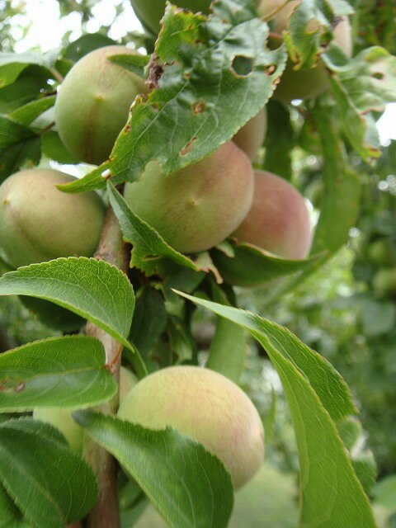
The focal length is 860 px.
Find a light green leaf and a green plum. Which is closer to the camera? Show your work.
Light green leaf: pixel (227, 343), depth: about 28.5 cm
Green plum: pixel (200, 415), depth: about 22.9 cm
Depths: 22.9 < 28.5
Closer: green plum
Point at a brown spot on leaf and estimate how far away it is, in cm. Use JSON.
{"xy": [154, 72], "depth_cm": 24.2}
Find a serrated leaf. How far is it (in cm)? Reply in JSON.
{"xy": [311, 424], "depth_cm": 19.7}
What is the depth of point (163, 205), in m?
0.252
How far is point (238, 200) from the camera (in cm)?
26.2
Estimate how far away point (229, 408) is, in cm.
23.6
